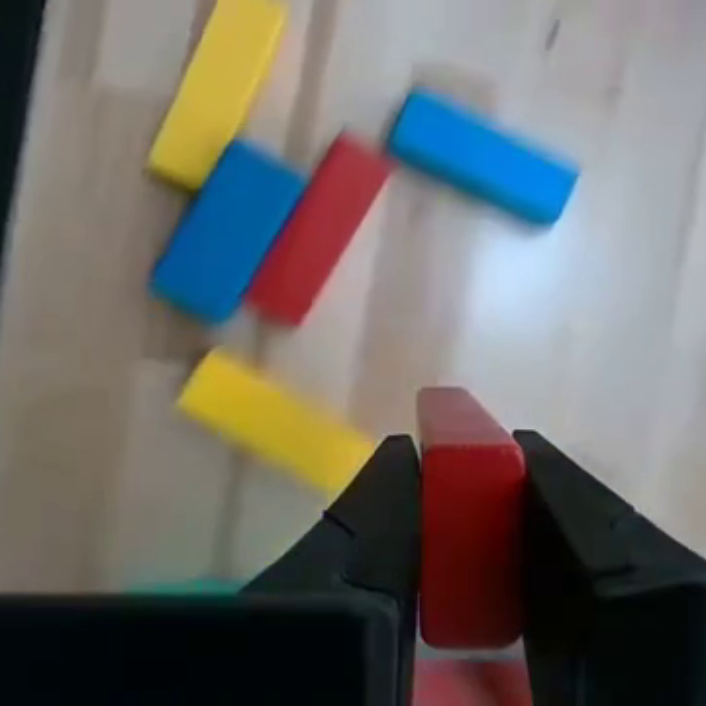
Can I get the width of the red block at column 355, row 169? approx. 2.3 cm
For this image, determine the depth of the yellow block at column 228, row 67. approx. 23.3 cm
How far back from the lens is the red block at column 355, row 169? approx. 24.2 cm
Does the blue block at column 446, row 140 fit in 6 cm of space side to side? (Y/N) Y
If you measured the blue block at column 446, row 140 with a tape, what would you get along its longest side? approx. 7.4 cm
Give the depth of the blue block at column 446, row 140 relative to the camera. approx. 24.6 cm
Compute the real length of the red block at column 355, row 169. approx. 7.5 cm
